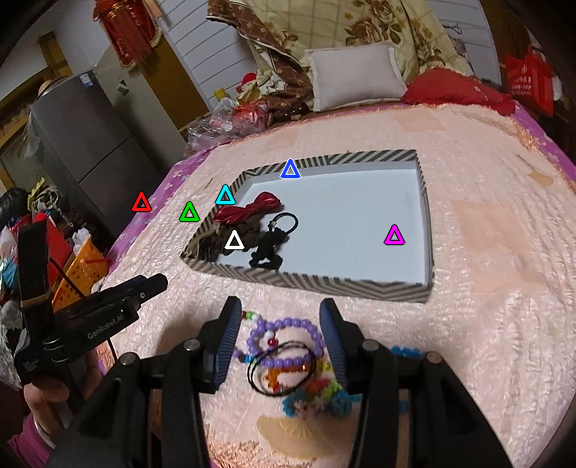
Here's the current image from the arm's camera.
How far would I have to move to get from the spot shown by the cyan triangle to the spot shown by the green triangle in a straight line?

Close to 16.7 centimetres.

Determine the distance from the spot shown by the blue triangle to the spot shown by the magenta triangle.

Around 22.9 centimetres.

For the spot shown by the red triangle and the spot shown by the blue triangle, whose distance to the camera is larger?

I'd go with the spot shown by the red triangle.

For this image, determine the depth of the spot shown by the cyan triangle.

Estimated at 39.5 centimetres.

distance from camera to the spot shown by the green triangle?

Approximately 51.1 centimetres.

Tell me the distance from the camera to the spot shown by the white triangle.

Close to 30.8 centimetres.

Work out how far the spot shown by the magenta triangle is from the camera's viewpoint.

Estimated at 22.8 centimetres.

